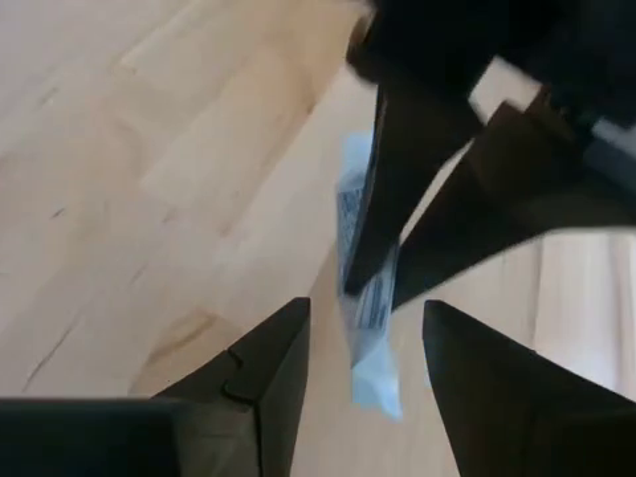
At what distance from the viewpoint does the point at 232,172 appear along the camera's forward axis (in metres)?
0.218

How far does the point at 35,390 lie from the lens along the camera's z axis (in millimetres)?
149

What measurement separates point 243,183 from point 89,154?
0.225 ft

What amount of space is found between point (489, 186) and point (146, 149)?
0.158 metres

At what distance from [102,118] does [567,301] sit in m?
0.297

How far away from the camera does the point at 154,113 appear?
21.4cm

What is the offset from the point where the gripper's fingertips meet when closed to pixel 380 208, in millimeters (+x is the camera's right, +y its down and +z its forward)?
(1, -27, 5)

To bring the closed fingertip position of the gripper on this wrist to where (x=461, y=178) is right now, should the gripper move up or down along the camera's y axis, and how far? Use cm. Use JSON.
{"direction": "up", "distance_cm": 3.7}

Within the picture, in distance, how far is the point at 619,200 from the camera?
9.0 cm

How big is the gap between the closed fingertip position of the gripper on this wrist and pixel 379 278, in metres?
0.022

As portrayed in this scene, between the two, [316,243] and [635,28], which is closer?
[635,28]

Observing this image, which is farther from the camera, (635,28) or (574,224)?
(574,224)

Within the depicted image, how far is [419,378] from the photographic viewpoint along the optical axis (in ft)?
0.695

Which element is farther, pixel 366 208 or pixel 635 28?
pixel 366 208

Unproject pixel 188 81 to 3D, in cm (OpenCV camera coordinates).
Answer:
(-6.8, -8.3, 23.0)

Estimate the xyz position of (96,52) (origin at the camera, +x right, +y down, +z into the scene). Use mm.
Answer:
(-109, -92, 215)

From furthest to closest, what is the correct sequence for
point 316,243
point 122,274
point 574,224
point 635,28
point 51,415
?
point 316,243, point 122,274, point 574,224, point 635,28, point 51,415

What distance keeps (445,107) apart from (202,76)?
0.184 meters

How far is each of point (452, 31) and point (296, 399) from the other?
77mm

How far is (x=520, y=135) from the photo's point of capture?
114 mm

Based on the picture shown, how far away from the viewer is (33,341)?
0.509 feet

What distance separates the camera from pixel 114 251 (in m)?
0.179

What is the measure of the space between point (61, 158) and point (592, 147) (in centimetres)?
19.5

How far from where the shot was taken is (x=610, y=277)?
0.314 meters

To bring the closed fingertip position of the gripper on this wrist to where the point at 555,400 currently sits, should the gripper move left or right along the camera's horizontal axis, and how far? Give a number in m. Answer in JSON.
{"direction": "right", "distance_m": 0.019}

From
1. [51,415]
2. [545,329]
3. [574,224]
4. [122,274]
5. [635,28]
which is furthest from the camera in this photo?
[545,329]

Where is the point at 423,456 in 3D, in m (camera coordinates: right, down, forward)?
(0.049, 0.101, 0.196)
